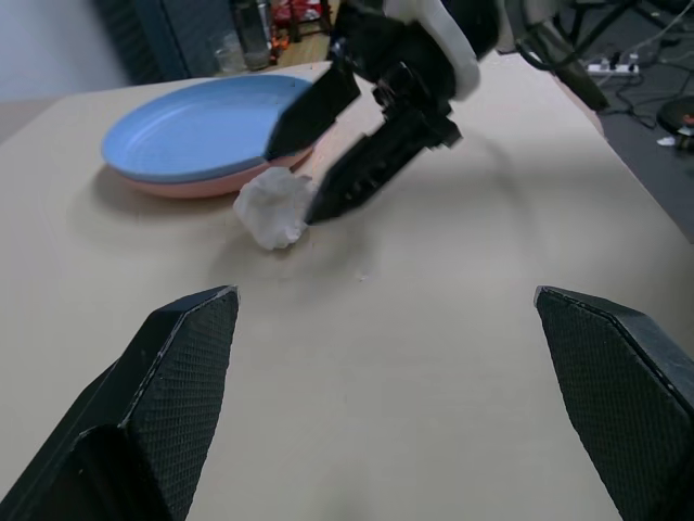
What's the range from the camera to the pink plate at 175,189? 31.2 cm
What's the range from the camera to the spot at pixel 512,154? 32.4 cm
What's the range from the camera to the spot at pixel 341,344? 21.6 cm
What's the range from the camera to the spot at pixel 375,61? 21.7 cm
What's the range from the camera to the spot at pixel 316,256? 26.8 cm
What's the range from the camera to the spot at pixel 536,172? 30.5 cm
